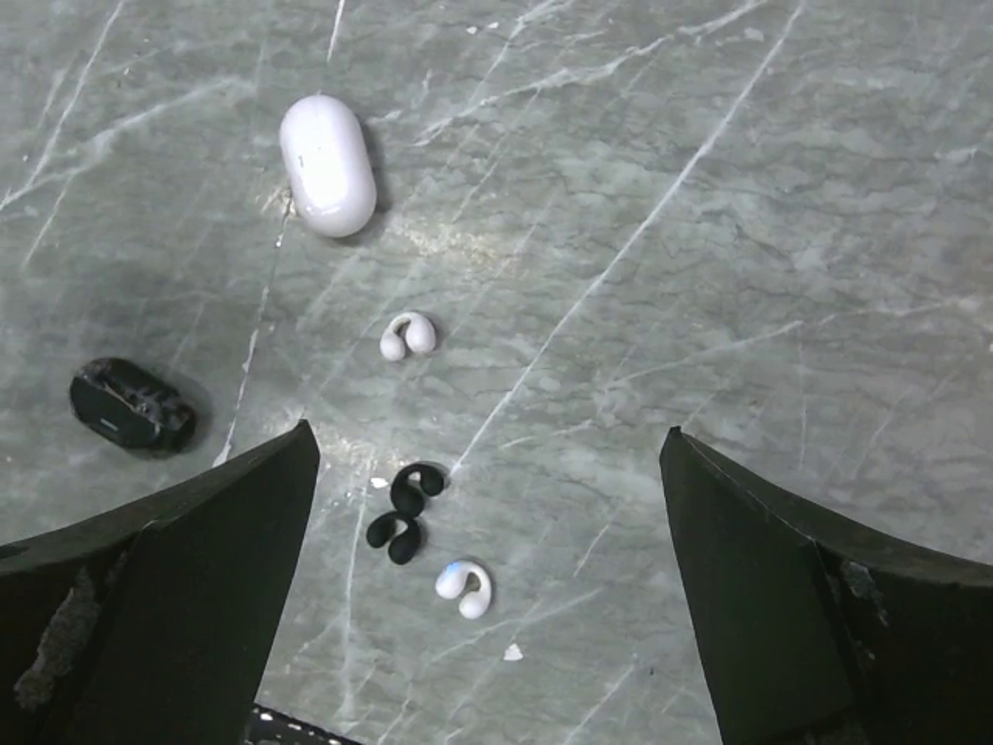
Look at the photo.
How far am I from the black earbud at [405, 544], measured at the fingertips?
166 millimetres
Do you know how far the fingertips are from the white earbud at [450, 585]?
165 millimetres
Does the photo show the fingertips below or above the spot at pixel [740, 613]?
above
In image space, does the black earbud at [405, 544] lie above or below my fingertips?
below
